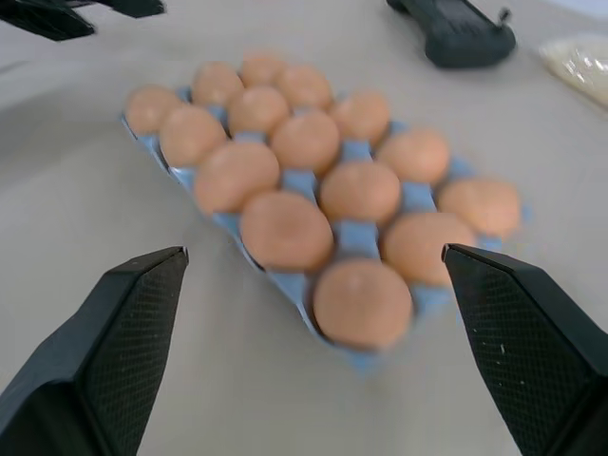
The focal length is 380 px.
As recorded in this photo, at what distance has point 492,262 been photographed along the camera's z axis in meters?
0.081

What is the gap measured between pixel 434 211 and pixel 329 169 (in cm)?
7.0

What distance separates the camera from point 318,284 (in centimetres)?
17.3

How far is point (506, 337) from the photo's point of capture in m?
0.073

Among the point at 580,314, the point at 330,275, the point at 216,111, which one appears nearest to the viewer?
the point at 580,314

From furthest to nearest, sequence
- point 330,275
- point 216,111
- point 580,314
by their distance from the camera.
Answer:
1. point 216,111
2. point 330,275
3. point 580,314

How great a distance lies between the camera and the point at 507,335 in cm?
7.3

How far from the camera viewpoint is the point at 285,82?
27.9cm

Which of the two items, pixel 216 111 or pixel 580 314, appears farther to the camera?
pixel 216 111

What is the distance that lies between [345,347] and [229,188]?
10.3 cm

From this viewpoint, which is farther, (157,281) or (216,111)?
(216,111)

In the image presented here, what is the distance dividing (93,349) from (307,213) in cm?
13.7

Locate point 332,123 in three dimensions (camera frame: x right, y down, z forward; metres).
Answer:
(0.022, -0.067, 0.240)

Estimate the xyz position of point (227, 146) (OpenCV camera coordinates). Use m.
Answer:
(-0.042, -0.047, 0.218)

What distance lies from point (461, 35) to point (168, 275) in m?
0.414

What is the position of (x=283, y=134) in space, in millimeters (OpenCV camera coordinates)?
(-10, -58, 234)

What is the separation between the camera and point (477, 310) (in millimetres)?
86

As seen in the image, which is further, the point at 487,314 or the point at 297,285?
the point at 297,285

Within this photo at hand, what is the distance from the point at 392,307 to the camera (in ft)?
0.519

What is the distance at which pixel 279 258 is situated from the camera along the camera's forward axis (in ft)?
0.578

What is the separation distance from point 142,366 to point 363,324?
102 millimetres

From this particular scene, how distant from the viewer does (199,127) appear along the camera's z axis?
0.785 feet
